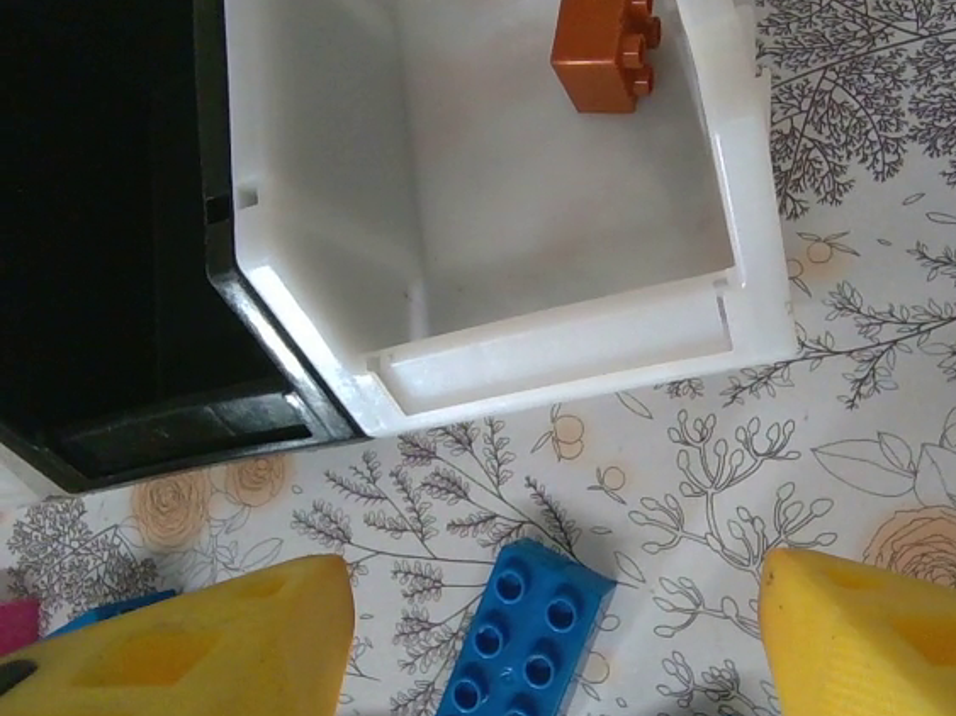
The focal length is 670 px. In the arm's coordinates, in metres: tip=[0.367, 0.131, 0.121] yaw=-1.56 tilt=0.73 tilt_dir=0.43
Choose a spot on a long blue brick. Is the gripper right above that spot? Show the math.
Long blue brick: pixel (518, 640)
Spot straight below the gripper: (679, 528)
Error right in the picture ≈ -0.041 m
Error up in the picture ≈ -0.028 m
Picture right, in the arm's axes = (cos(yaw), sin(yaw)) = (cos(-1.56), sin(-1.56)) = (0.011, -1.000)
Picture up, in the arm's axes = (-sin(yaw), cos(yaw)) = (1.000, 0.011)
Move = error right × picture right + error up × picture up = -0.041 × (0.011, -1.000) + (-0.028) × (1.000, 0.011) = (-0.028, 0.041) m
New position = tip + move = (0.367, 0.131) + (-0.028, 0.041) = (0.339, 0.172) m
Distance to move = √((-0.028)² + 0.041²) = 0.050 m
Lined up (within 0.02 m)? 0.050 ≥ 0.02, so no
